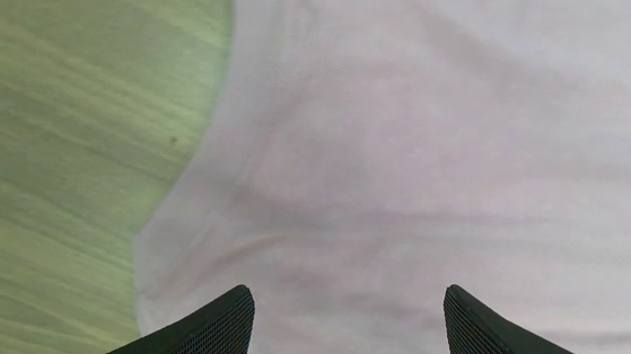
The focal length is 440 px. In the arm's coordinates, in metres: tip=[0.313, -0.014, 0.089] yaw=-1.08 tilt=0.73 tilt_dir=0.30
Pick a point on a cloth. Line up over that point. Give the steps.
Cloth: at (500, 131)
Spot straight below the gripper: (327, 246)
Offset right in the image ≈ 0.091 m
Offset up in the image ≈ 0.057 m
Image right, in the arm's axes = (cos(yaw), sin(yaw)) = (cos(-1.08), sin(-1.08)) = (0.471, -0.882)
Image up, in the arm's axes = (-sin(yaw), cos(yaw)) = (0.882, 0.471)
Move = offset right × image right + offset up × image up = 0.091 × (0.471, -0.882) + 0.057 × (0.882, 0.471) = (0.093, -0.053) m
Target = tip + move = (0.313, -0.014) + (0.093, -0.053) = (0.406, -0.067) m
Length of the move = √(0.093² + (-0.053)²) = 0.107 m
Lined up already (within 0.02 m)? 0.107 ≥ 0.02, so no
